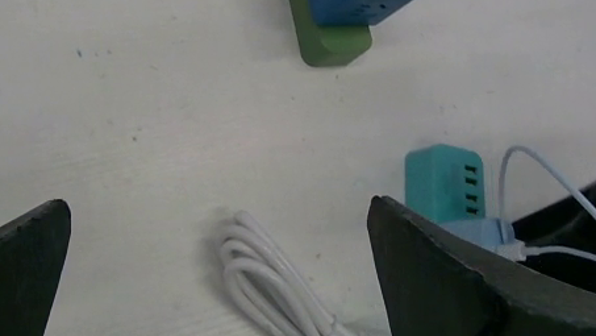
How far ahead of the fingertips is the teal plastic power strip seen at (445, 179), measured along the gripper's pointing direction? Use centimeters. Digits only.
13.1
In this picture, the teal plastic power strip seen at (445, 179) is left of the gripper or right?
right
